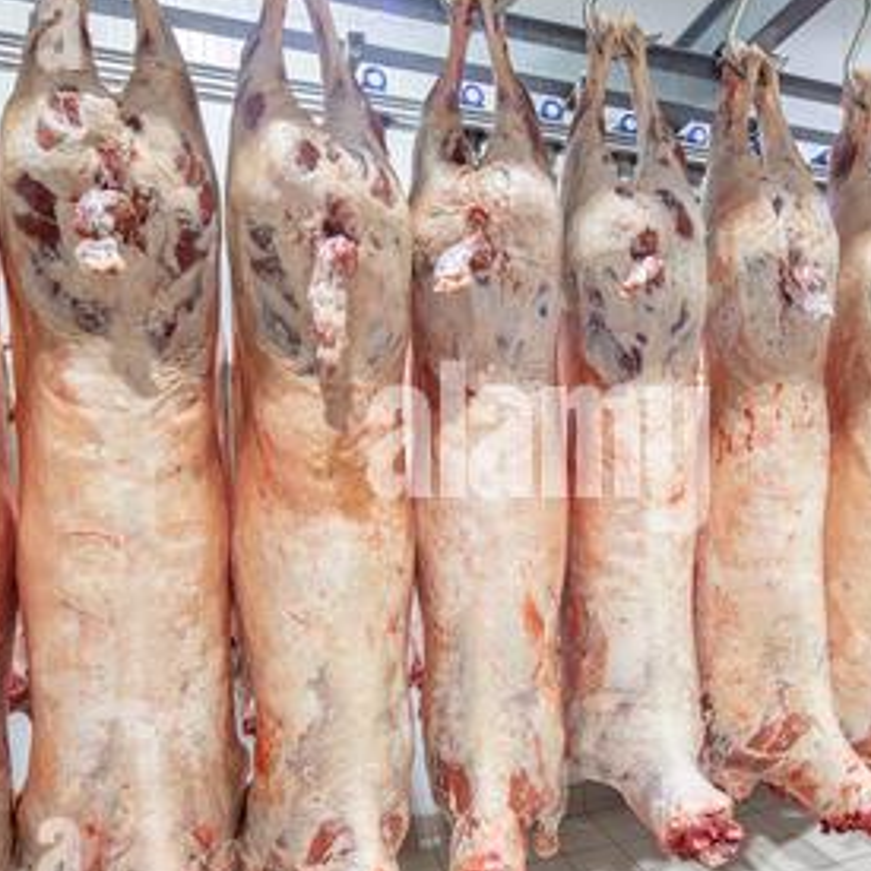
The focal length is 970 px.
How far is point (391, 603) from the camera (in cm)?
126.6
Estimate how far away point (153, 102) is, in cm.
117.2
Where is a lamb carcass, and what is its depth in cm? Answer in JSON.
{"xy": [635, 464], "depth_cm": 138.2}
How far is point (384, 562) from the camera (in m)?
1.259
